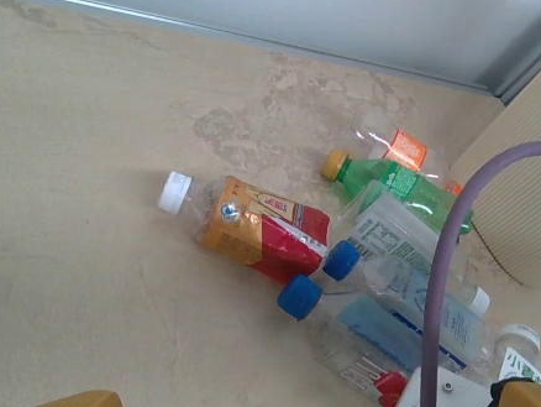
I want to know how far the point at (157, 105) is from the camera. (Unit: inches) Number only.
18.2
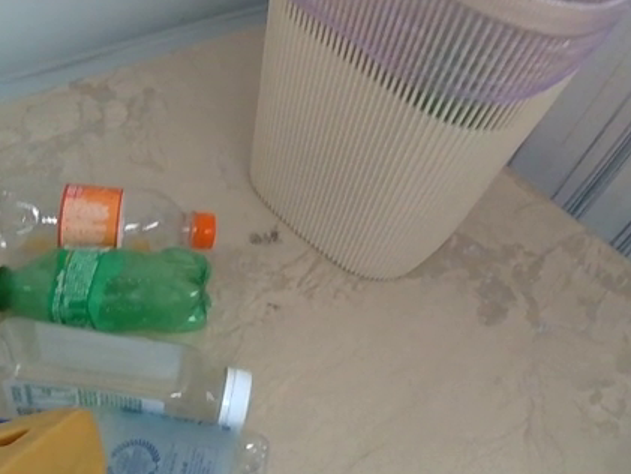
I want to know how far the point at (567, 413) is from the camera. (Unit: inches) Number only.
19.5
